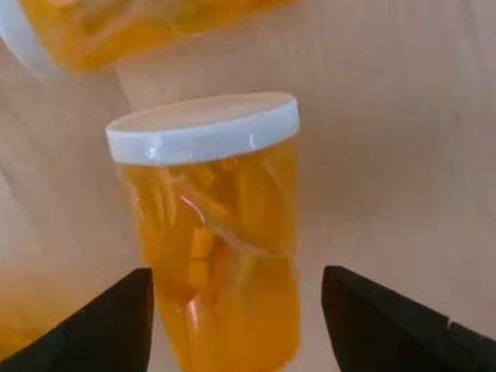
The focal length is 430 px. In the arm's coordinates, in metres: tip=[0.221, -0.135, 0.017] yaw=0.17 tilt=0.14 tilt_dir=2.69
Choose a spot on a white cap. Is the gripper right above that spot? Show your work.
White cap: at (199, 130)
Spot straight below the gripper: (240, 291)
Offset right in the picture ~ -0.009 m
Offset up in the picture ~ 0.040 m
Picture right, in the arm's axes = (cos(yaw), sin(yaw)) = (cos(0.17), sin(0.17)) = (0.986, 0.169)
Picture up, in the arm's axes = (-sin(yaw), cos(yaw)) = (-0.169, 0.986)
Move = offset right * picture right + offset up * picture up = -0.009 * (0.986, 0.169) + 0.040 * (-0.169, 0.986) = (-0.016, 0.038) m
Goal = tip + move = (0.221, -0.135) + (-0.016, 0.038) = (0.205, -0.097) m
Length of the move = sqrt((-0.016)**2 + 0.038**2) = 0.041 m
Lined up (within 0.02 m)? 0.041 >= 0.02, so no
